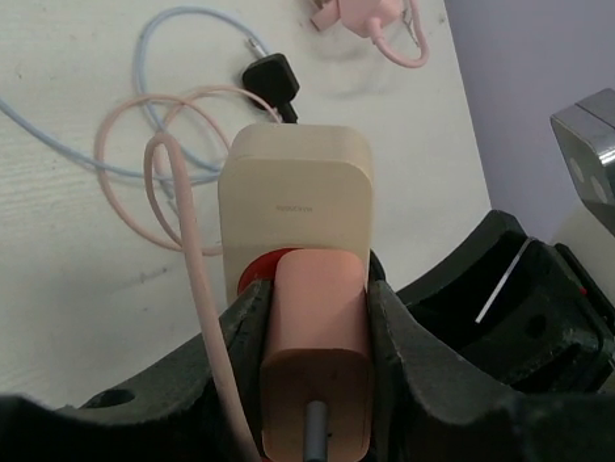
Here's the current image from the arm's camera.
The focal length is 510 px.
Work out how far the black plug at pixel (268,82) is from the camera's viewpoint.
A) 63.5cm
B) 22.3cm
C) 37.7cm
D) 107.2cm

C)

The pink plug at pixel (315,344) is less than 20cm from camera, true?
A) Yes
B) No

A)

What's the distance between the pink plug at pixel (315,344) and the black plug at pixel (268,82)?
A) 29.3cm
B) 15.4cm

A)

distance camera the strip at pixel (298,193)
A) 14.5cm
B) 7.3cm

A)

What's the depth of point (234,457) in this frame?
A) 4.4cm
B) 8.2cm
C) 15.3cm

B)

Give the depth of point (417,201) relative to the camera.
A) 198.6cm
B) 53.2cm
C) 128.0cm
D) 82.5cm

B)

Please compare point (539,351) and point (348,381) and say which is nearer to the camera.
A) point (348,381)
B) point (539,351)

A)

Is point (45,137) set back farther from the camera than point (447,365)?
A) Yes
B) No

A)

